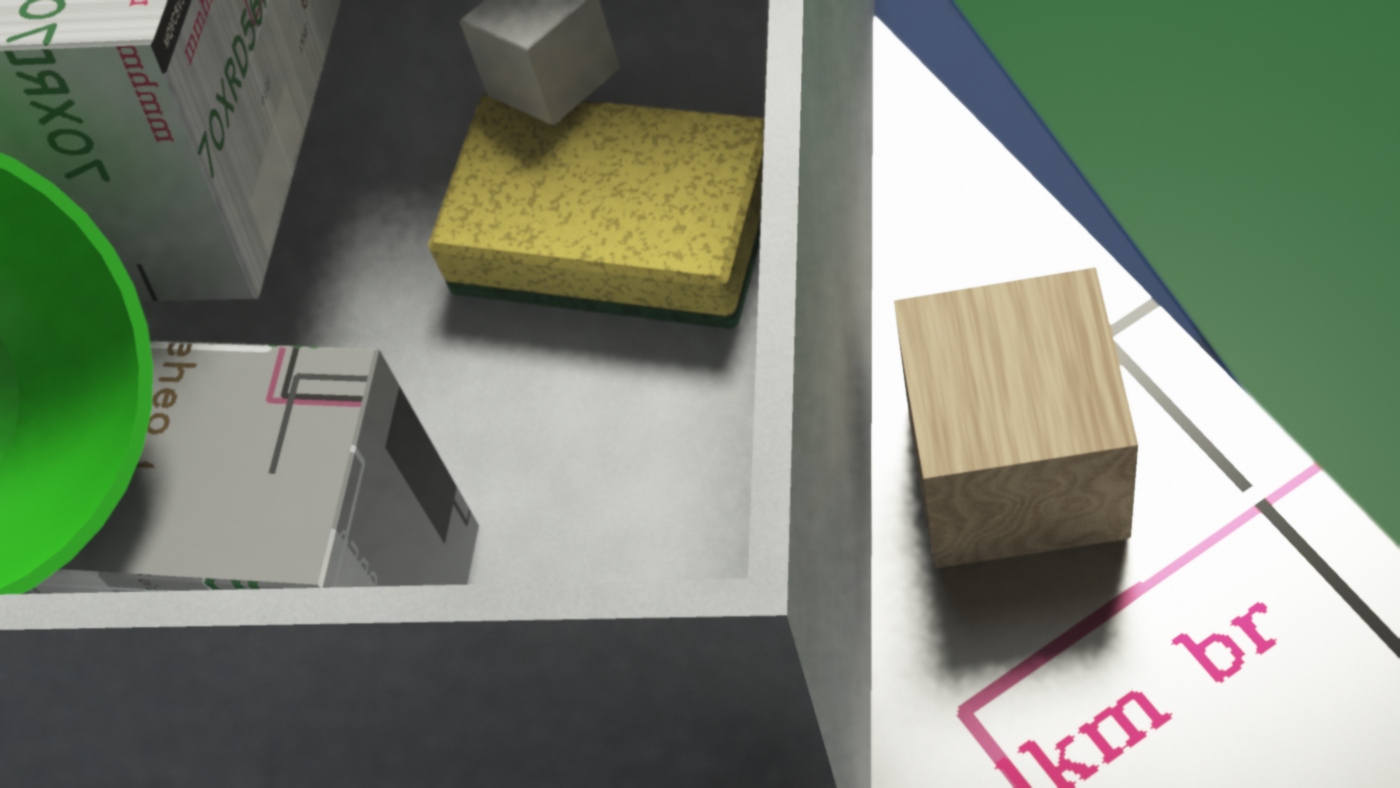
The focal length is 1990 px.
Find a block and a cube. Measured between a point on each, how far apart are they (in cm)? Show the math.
Block: pixel (540, 53), depth ≈ 53.6 cm
Cube: pixel (1018, 417), depth ≈ 46.5 cm
Gap in the image plane ≈ 15.3 cm
Depth gap = 53.6 - 46.5 = 7.1 cm
Distance = sqrt(gap in the image plane^2 + depth gap^2) = sqrt(15.3^2 + 7.1^2) = 16.9 cm
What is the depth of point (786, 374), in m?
0.340
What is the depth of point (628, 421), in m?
0.535
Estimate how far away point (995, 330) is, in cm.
47.7
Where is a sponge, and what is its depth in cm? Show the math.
Location: (606, 211)
Opposite edges: (586, 310), (611, 104)
Span in the image = sqrt((611 - 586)^2 + (310 - 104)^2) = 208 px
Physical span ≈ 5.9 cm
Distance = focal length * physical span / span in the image = 1990 * 5.9 / 208 = 56.4 cm
